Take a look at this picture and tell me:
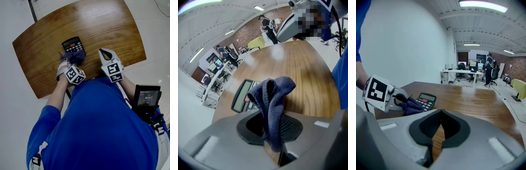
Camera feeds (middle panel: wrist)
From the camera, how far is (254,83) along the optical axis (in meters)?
0.18

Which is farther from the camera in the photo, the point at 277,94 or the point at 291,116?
the point at 277,94

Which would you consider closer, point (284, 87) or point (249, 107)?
point (284, 87)

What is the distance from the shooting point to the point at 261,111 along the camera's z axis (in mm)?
83

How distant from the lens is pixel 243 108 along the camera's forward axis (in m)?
0.15

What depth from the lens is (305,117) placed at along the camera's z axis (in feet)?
0.16

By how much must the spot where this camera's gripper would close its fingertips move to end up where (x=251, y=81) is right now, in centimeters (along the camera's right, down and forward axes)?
(-6.1, -6.6, 7.5)

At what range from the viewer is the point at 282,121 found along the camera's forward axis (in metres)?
0.07

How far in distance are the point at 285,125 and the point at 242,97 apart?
14.6cm

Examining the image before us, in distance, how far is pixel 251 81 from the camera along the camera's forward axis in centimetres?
18.4

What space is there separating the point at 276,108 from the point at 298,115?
0.121 feet

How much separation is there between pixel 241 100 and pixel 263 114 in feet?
0.34

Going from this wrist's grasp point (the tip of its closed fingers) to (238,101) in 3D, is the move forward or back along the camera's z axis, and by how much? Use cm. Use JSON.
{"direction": "forward", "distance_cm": 4.9}

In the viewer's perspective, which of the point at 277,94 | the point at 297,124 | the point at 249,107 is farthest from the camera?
the point at 249,107

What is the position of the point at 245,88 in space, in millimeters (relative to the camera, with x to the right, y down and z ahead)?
(-62, 11, 176)

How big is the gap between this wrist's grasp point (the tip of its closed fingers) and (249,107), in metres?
0.07

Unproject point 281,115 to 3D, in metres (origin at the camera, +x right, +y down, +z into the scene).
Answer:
(0.028, 0.049, 0.069)

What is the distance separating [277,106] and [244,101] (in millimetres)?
115

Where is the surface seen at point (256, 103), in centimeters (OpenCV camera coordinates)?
(-1.2, 3.3, 8.9)

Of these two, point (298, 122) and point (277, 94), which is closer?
point (298, 122)

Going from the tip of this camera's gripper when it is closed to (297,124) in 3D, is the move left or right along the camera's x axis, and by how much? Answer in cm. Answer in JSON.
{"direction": "right", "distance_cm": 1.9}

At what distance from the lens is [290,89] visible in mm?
92

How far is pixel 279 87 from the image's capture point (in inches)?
3.68

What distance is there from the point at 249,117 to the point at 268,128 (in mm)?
41

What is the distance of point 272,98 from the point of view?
86 mm

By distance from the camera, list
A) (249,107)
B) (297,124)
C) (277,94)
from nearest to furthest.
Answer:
1. (297,124)
2. (277,94)
3. (249,107)
